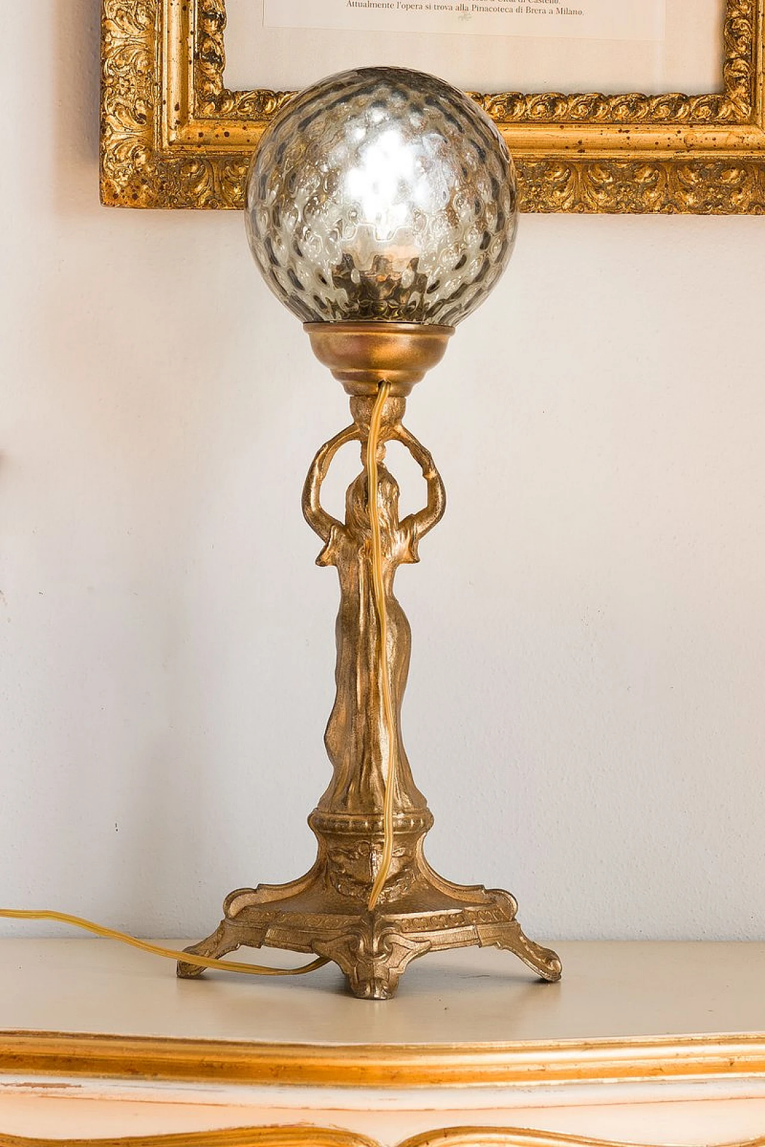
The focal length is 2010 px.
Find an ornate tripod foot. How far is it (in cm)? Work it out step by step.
Pixel: (378, 931)
Endpoints: (226, 906), (560, 961)
Apparent size = sqrt((560 - 226)**2 + (961 - 906)**2) = 338 px
True size ~ 17.9 cm
Depth = focal length * true size / apparent size = 2010 * 17.9 / 338 = 106.4 cm
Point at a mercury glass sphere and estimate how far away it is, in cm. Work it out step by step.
Pixel: (382, 201)
Endpoints: (247, 199), (515, 203)
Apparent size = sqrt((515 - 247)**2 + (203 - 199)**2) = 268 px
True size ~ 13.9 cm
Depth = focal length * true size / apparent size = 2010 * 13.9 / 268 = 104.2 cm
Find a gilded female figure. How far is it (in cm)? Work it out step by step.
Pixel: (361, 616)
Endpoints: (365, 812), (368, 399)
Apparent size = sqrt((368 - 365)**2 + (812 - 399)**2) = 413 px
True size ~ 22.2 cm
Depth = focal length * true size / apparent size = 2010 * 22.2 / 413 = 108.0 cm
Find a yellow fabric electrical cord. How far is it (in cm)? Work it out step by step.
Pixel: (381, 644)
Endpoints: (376, 901), (381, 382)
Apparent size = sqrt((381 - 376)**2 + (901 - 382)**2) = 519 px
True size ~ 27.3 cm
Depth = focal length * true size / apparent size = 2010 * 27.3 / 519 = 105.7 cm
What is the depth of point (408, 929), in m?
1.042
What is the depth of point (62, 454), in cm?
125.0
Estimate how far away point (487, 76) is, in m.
1.235
